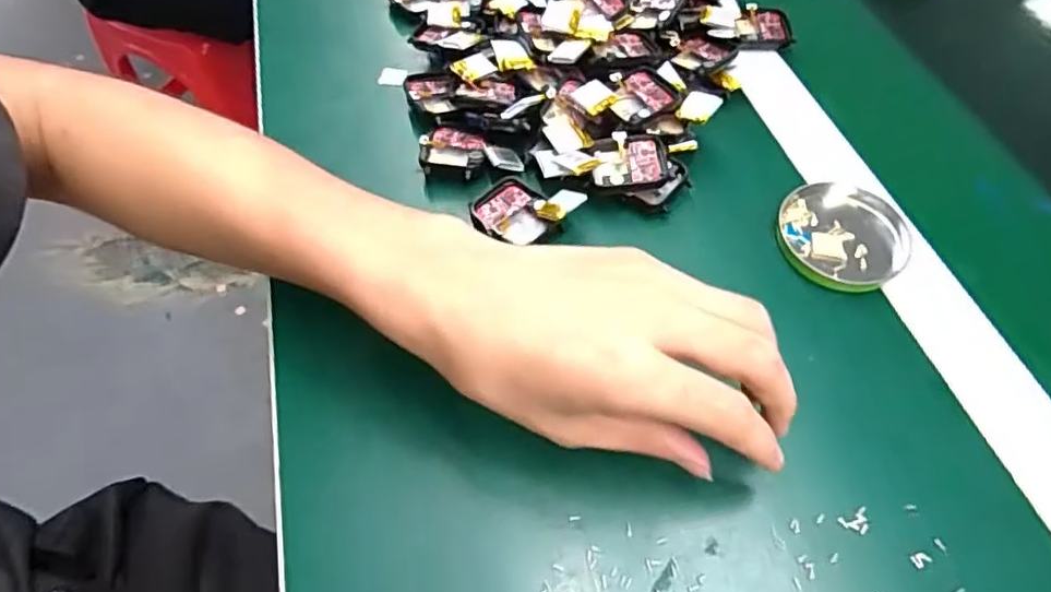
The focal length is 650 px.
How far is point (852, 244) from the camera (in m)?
0.34
